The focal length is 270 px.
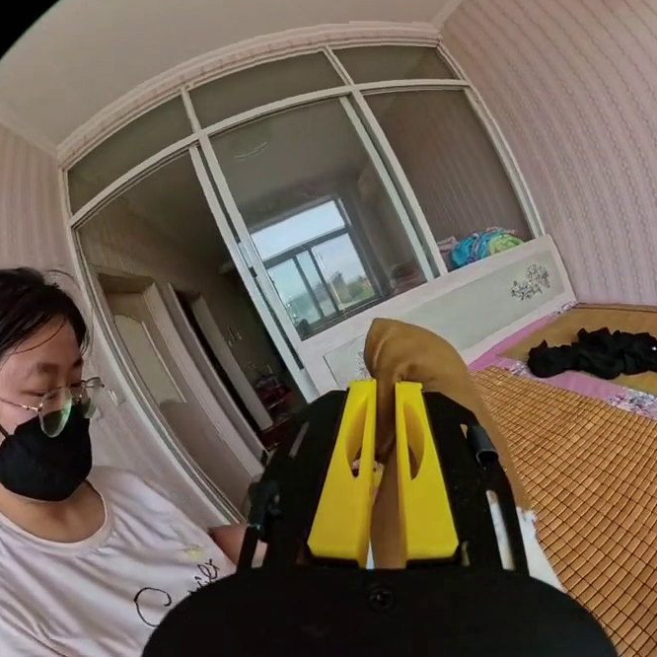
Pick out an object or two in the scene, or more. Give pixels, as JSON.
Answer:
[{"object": "brown long sleeve", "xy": [410, 356]}, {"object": "white shirt", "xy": [74, 588]}]

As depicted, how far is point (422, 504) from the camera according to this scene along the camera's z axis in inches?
2.24

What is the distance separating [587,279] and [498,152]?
3.647ft

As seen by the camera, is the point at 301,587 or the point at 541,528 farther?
the point at 541,528

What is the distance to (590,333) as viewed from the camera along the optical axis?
3.148 ft

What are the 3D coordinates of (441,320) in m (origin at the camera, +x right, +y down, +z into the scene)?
(0.617, -0.060, 1.445)

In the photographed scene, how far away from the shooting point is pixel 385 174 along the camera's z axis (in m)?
1.514

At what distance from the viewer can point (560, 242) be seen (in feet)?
4.775

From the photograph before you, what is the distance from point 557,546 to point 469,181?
2.437 m

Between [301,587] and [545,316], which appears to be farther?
[545,316]

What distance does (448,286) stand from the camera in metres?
1.453

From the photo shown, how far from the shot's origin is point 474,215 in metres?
2.065

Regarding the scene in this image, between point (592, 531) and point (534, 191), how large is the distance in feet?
6.774

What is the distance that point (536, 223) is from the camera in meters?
1.576

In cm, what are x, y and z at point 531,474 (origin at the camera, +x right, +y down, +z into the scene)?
(57.0, 40.3, 56.5)

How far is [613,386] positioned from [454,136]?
7.072 ft

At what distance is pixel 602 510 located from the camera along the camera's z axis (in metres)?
0.328

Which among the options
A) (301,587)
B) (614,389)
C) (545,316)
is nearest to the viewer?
(301,587)
